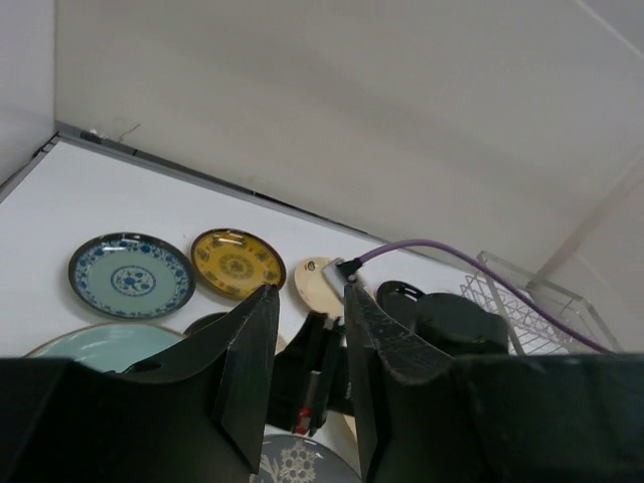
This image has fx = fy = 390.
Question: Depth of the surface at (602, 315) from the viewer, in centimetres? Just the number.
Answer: 90.4

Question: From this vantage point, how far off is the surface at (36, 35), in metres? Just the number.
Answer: 0.542

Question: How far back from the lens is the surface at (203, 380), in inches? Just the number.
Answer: 2.5

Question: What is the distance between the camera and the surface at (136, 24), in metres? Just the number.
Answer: 0.594

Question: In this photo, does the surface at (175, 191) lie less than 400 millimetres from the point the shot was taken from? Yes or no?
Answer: no

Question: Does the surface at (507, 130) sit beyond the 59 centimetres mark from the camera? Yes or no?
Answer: yes

